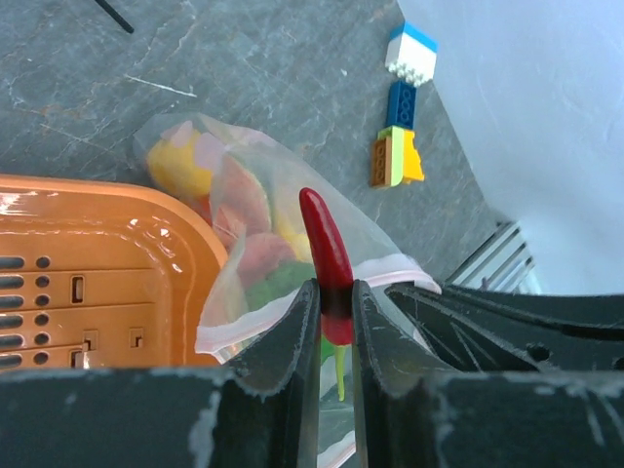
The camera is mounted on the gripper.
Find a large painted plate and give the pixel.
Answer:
Large painted plate not found
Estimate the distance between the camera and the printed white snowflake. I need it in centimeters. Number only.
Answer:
Not found
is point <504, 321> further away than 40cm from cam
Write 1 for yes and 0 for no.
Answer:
0
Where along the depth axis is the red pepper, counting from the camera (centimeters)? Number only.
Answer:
13.2
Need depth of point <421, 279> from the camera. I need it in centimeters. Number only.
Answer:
20.7
